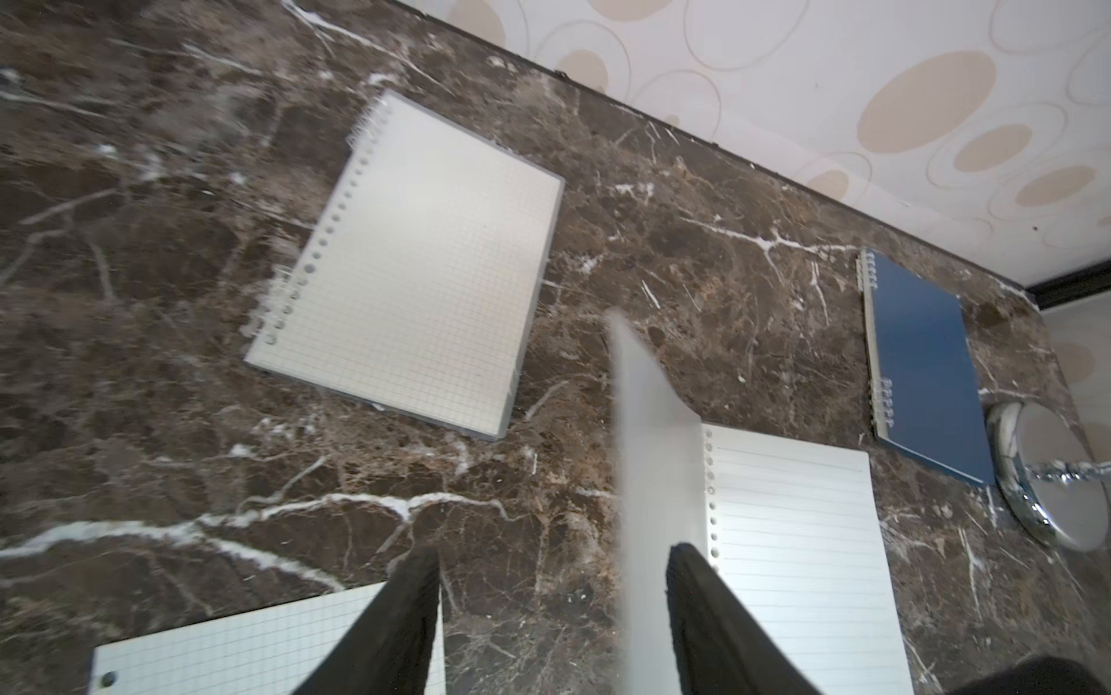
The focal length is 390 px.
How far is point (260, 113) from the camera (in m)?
0.270
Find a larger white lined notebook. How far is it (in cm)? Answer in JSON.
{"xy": [765, 500], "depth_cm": 30.5}
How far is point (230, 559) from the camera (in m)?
0.193
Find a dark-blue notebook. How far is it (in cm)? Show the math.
Location: (927, 413)
Opposite edges: (900, 266), (938, 467)
Size in the image = √((938 − 900)² + (467 − 266)²) = 205 px
Actual size ≈ 21.4 cm
Depth = focal length × actual size / size in the image = 390 × 21.4 / 205 = 40.7 cm
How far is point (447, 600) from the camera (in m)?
0.217
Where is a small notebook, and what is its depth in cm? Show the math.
Location: (395, 319)
Opposite edges: (316, 226), (537, 296)
Size in the image = √((537 − 316)² + (296 − 226)²) = 232 px
Actual size ≈ 15.4 cm
Depth = focal length × actual size / size in the image = 390 × 15.4 / 232 = 25.9 cm
